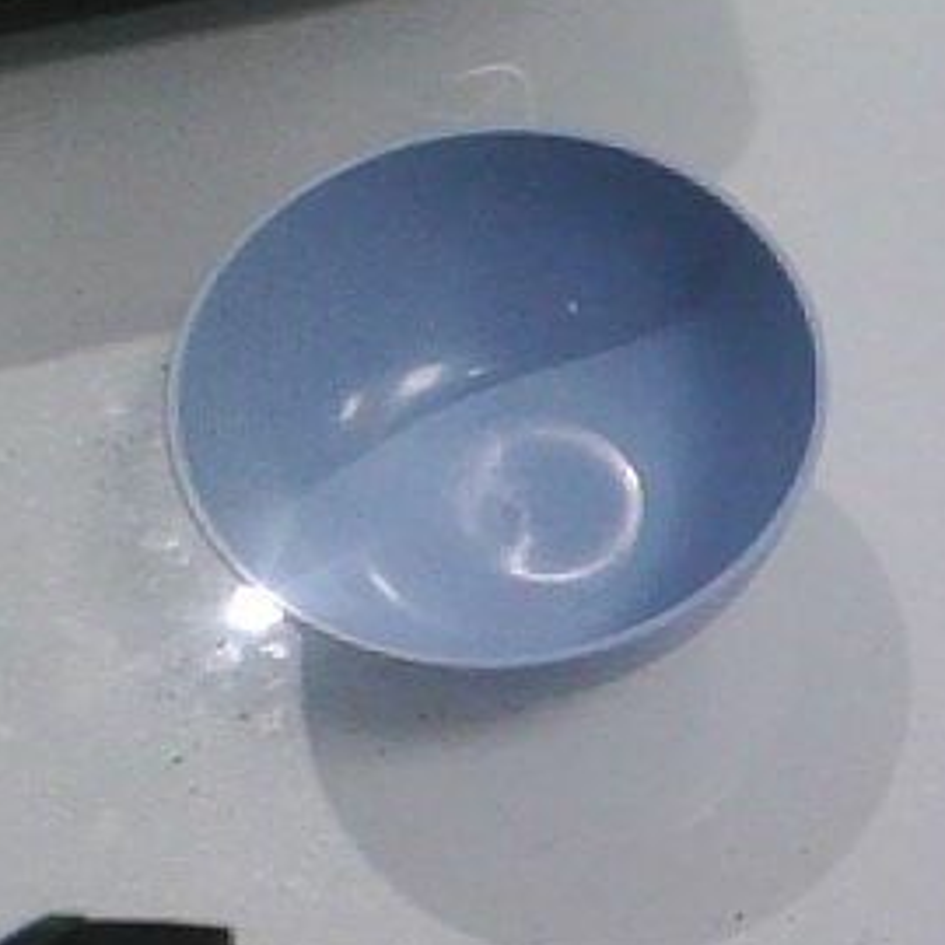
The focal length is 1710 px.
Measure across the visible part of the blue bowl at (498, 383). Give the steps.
True size: about 13.3 cm
Edge pixels: (173, 400), (817, 400)
Apparent size = 817 - 173 = 644 px
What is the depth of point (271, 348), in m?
0.380
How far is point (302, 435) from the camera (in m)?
0.391
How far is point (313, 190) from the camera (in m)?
0.375
